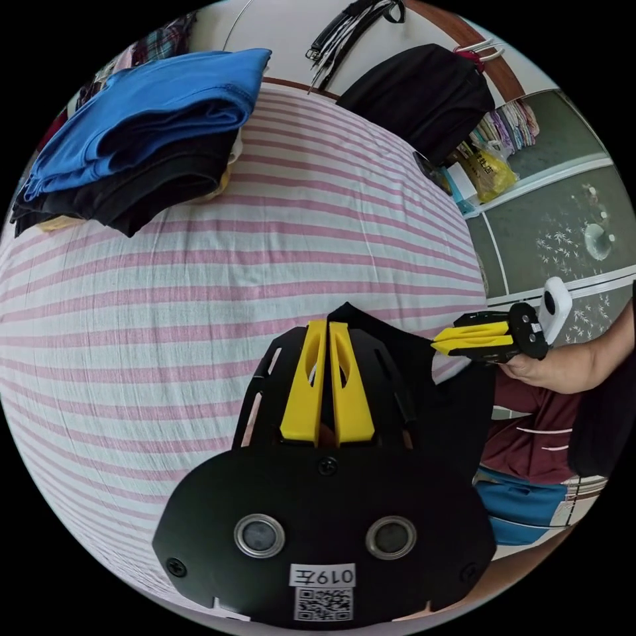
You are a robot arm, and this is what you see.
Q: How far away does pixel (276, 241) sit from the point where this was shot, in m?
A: 0.189 metres from the camera.
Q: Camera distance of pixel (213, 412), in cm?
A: About 14.9 centimetres from the camera.
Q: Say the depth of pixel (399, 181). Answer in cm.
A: That's 29.9 centimetres.
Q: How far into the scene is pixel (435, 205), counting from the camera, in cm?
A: I'd estimate 36.1 centimetres.
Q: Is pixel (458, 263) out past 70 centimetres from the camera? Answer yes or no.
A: no
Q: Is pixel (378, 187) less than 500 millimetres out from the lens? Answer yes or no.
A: yes
